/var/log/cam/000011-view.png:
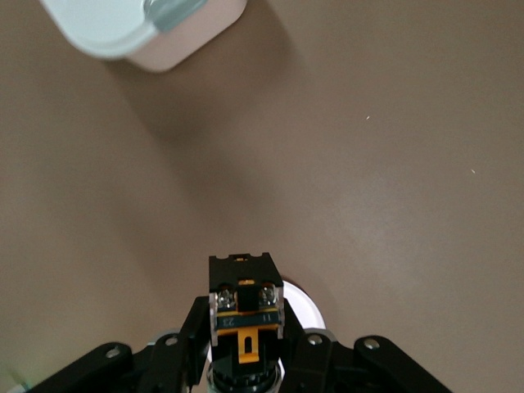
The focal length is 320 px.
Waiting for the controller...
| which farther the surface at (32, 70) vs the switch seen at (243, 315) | The surface at (32, 70) |
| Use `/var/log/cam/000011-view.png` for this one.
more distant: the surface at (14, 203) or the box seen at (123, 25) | The surface at (14, 203) |
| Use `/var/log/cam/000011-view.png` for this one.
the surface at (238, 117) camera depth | 47.3 cm |
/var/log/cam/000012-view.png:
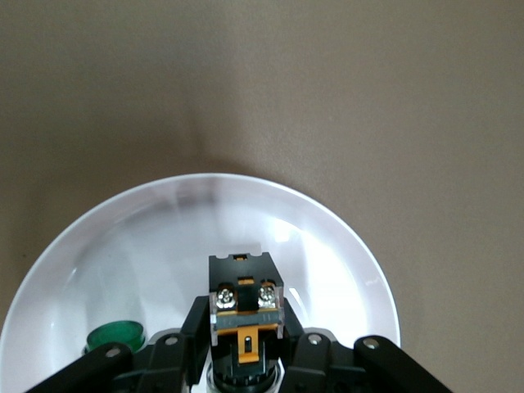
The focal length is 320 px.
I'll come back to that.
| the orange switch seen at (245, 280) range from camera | 12.5 cm |
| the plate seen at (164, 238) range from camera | 14.7 cm |
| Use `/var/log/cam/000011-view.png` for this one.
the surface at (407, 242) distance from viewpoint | 46.0 cm |
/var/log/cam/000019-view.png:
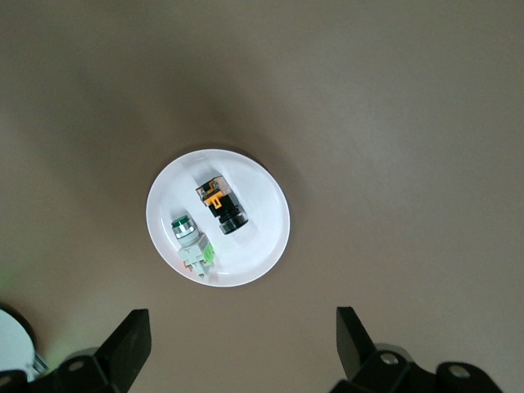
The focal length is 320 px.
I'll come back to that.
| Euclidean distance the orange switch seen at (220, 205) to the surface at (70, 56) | 25.2 cm |
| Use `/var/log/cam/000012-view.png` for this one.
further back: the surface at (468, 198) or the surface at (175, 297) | The surface at (468, 198) |
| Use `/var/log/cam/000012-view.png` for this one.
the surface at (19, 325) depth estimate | 13.3 cm |
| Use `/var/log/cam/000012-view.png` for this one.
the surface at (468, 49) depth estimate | 16.6 cm |
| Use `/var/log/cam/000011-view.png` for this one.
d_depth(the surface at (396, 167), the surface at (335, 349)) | 34.3 cm |
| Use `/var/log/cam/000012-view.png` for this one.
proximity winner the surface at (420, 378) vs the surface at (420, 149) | The surface at (420, 378) |
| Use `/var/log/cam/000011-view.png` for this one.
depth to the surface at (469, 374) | 46.1 cm |
